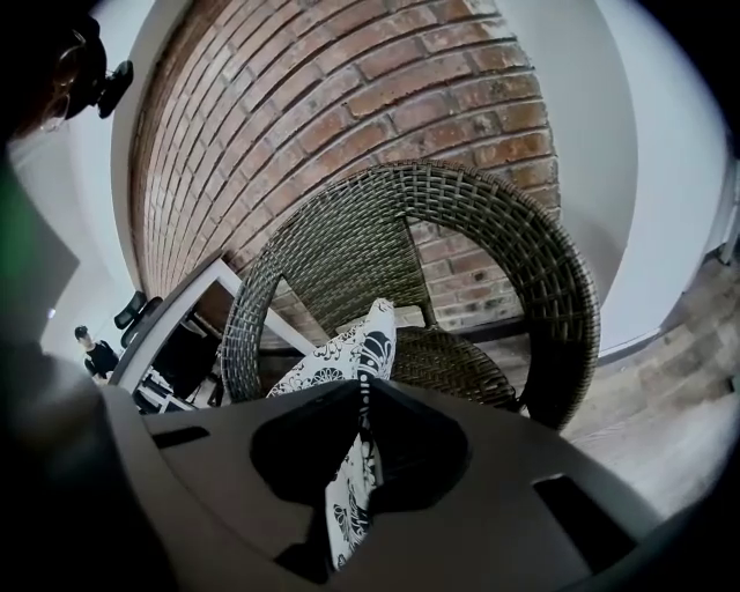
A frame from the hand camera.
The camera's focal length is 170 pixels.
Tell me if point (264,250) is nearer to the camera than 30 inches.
Yes.
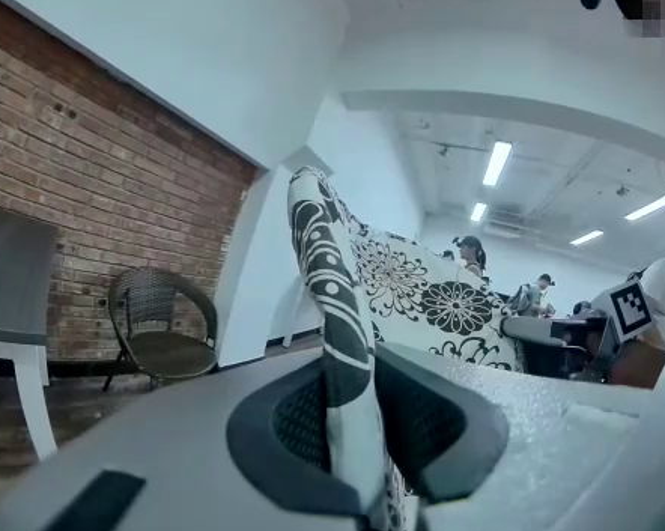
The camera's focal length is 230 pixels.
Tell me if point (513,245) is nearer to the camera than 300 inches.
Yes.
